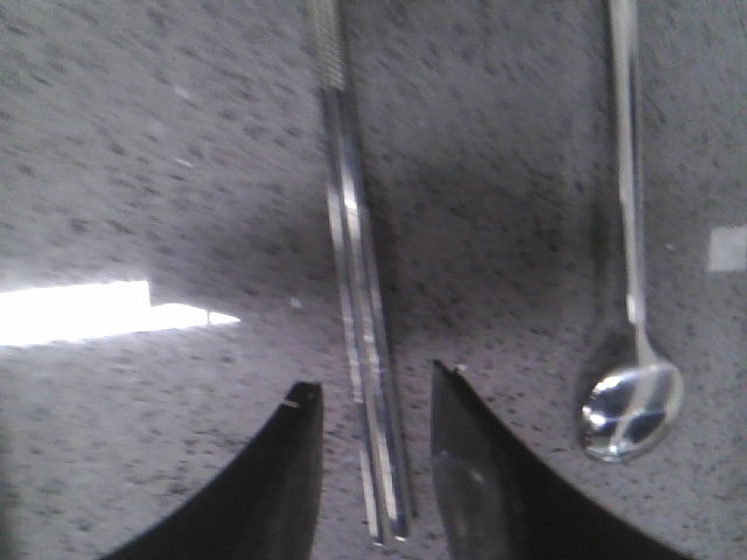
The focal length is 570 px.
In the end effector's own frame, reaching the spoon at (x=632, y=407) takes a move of 8.5cm right, 4.3cm down and 7.0cm forward.
